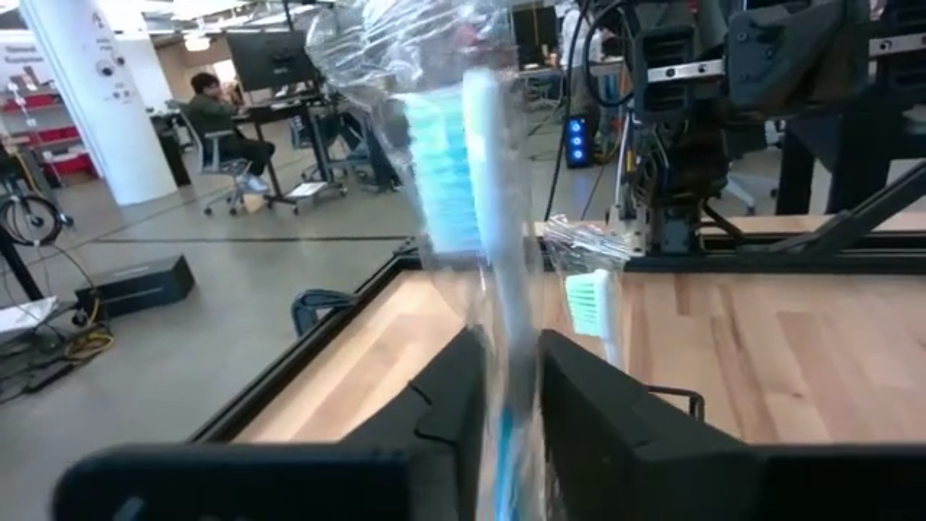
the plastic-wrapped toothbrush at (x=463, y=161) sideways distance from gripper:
left 11 mm
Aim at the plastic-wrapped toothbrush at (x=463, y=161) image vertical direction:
up
